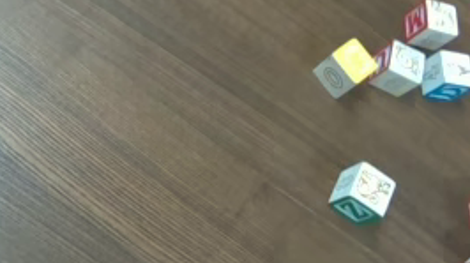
Does the green-faced cube at [366, 187] surpass 0.02m in width? Reply YES or NO. YES
How much distance separates the camera from the green-faced cube at [366, 187] in m? Roughly is fine. 0.41
